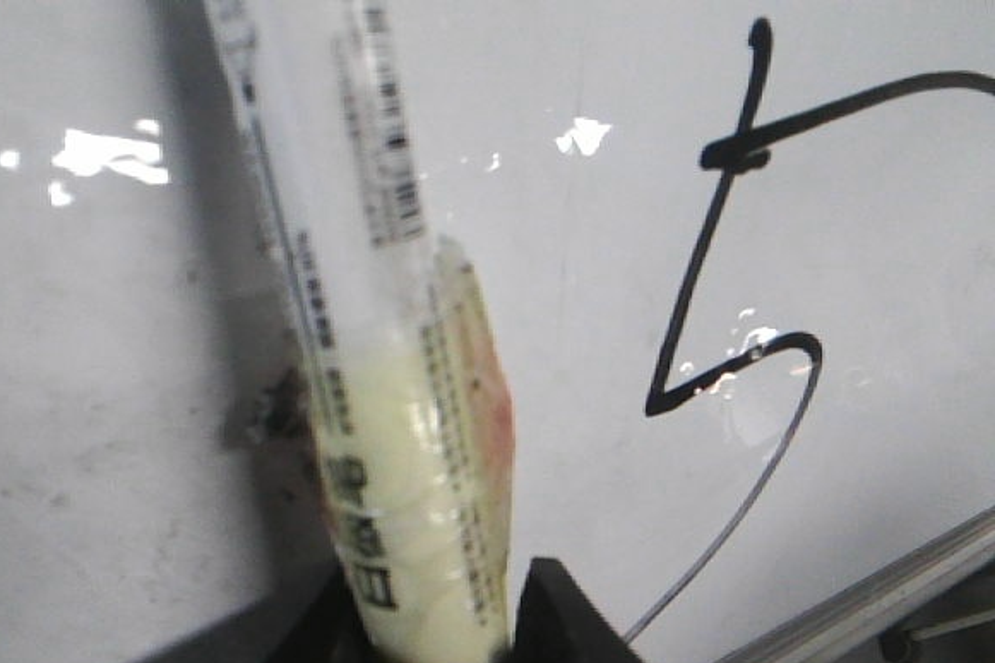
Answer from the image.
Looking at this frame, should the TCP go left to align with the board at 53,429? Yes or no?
Yes.

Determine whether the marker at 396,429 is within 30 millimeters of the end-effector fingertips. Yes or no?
No.

